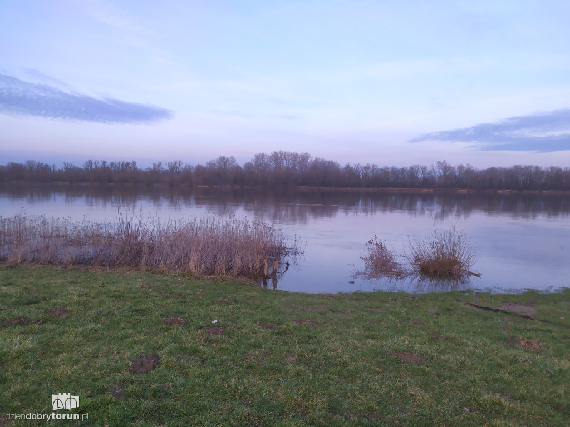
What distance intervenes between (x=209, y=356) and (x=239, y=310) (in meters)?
2.44

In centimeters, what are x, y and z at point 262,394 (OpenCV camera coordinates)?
(-23, 188, 368)

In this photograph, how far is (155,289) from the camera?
830 centimetres

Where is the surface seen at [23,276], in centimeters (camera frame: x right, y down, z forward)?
(-666, 160, 905)

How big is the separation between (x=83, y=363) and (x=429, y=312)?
23.3ft

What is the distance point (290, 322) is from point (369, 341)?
1456 millimetres

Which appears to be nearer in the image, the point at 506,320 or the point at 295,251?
the point at 506,320

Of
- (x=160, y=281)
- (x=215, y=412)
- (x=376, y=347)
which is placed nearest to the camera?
(x=215, y=412)

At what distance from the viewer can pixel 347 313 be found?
301 inches

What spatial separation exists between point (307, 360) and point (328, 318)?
8.21 ft

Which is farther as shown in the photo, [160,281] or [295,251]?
[295,251]

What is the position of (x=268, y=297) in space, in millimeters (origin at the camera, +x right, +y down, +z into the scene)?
(-443, 2185, 9258)

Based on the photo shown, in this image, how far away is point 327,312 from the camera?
7.61m

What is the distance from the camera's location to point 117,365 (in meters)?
3.96

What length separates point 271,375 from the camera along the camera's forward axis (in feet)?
13.6

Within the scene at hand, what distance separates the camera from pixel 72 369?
3773 millimetres

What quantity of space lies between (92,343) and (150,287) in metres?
4.01

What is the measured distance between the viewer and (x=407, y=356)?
4926 millimetres

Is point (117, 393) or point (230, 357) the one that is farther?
point (230, 357)

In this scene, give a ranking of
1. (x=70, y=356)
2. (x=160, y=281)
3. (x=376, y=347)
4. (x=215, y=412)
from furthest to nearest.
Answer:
(x=160, y=281) > (x=376, y=347) > (x=70, y=356) > (x=215, y=412)

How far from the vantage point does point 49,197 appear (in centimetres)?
3931

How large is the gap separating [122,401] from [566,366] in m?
5.44

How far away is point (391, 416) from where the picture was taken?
347cm
